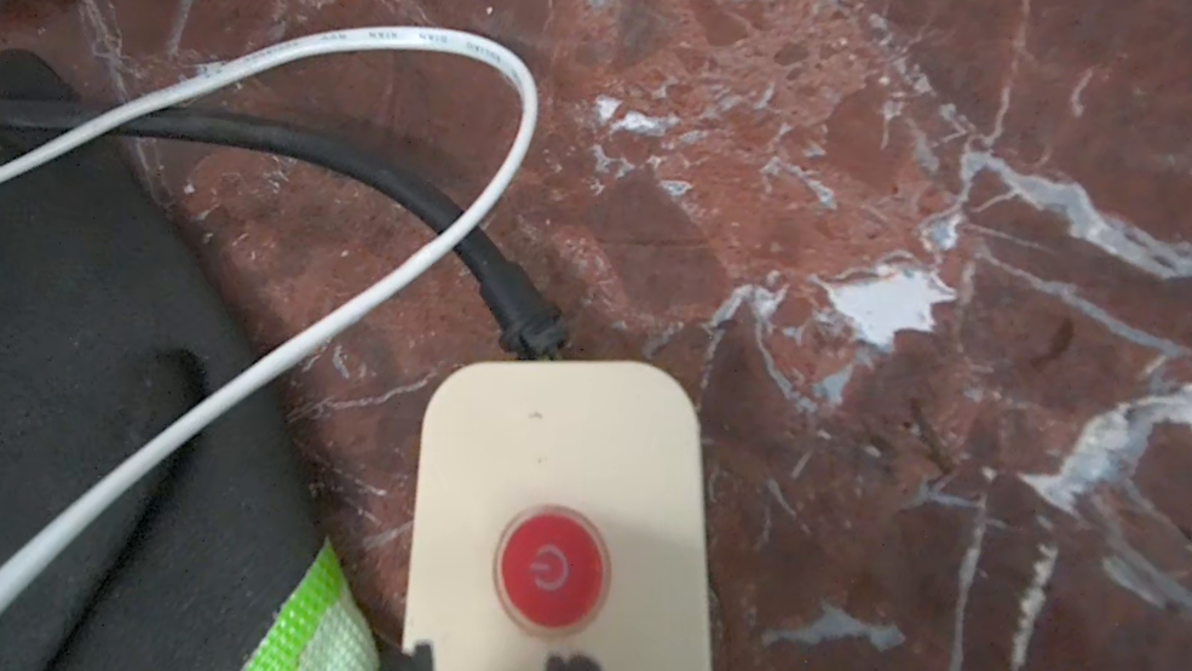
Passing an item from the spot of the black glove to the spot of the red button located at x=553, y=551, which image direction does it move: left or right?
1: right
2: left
1

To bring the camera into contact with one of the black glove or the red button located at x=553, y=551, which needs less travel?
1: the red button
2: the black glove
1

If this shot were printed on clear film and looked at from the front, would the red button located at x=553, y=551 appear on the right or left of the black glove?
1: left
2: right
2

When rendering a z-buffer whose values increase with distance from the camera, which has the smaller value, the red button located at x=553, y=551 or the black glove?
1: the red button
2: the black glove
1

